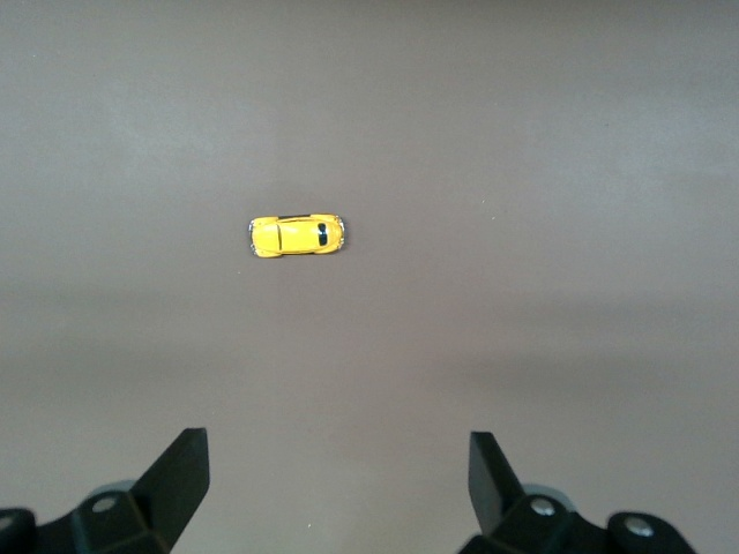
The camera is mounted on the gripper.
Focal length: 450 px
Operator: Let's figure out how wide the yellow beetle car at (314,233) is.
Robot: roughly 1.7 inches
